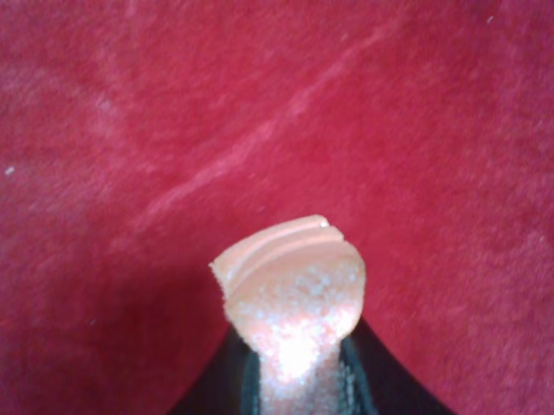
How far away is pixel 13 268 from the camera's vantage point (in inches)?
9.87

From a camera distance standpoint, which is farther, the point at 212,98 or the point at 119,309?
the point at 119,309

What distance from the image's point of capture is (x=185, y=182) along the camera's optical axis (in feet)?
0.82

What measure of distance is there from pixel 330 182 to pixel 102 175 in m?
0.11

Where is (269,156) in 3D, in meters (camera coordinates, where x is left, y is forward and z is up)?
(0.003, 0.253, 0.026)

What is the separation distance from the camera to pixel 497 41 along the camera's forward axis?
0.25 m

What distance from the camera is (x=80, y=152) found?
0.24 meters

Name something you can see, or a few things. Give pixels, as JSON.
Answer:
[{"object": "block", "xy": [292, 299]}]

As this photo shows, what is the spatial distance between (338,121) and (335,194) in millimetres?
38

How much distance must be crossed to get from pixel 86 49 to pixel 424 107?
15.8 cm

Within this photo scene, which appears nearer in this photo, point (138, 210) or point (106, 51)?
point (106, 51)

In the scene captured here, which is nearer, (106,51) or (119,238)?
(106,51)

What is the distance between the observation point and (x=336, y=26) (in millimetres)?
235

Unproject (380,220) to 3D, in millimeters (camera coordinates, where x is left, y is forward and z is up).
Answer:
(-56, 278, -5)

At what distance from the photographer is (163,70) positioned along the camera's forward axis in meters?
0.23

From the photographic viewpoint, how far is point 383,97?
252 mm

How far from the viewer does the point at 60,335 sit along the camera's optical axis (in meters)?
0.27

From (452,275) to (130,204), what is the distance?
0.18 meters
